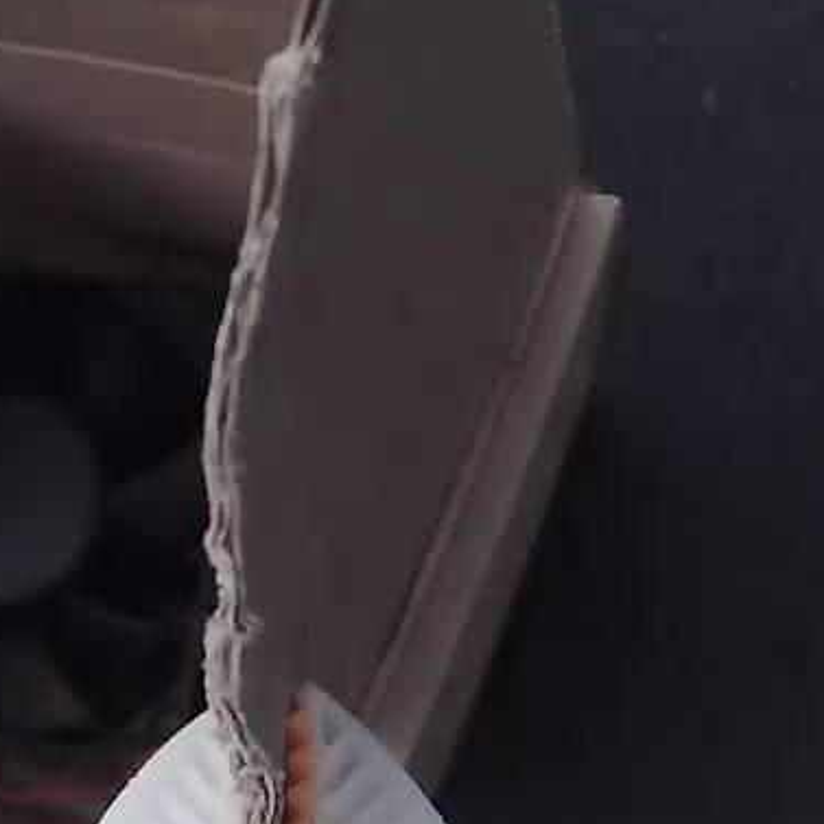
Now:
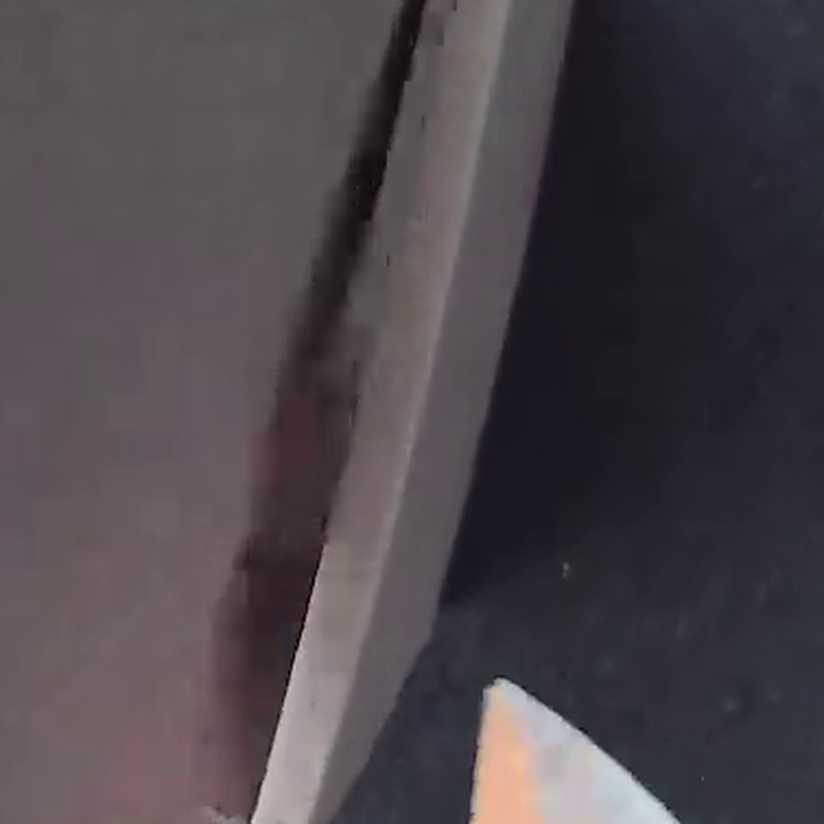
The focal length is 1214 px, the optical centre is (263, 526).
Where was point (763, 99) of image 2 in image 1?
[722, 523]
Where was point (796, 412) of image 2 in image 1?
[736, 767]
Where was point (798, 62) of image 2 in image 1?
[753, 488]
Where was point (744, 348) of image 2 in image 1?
[696, 722]
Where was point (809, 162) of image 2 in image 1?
[756, 572]
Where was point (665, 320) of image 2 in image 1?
[636, 705]
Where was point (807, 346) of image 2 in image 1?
[747, 717]
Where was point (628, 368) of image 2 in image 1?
[606, 742]
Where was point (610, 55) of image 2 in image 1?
[602, 494]
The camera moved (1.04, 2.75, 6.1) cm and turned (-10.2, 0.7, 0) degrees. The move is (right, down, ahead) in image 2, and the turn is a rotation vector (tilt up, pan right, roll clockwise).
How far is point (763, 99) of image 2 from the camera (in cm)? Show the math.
Same point in image 1: (722, 523)
Lens distortion: too large to triangulate
Depth by eye ≈ 16.8 cm
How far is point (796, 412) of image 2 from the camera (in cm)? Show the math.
Same point in image 1: (736, 767)
Lens distortion: too large to triangulate
Depth by eye ≈ 17.8 cm
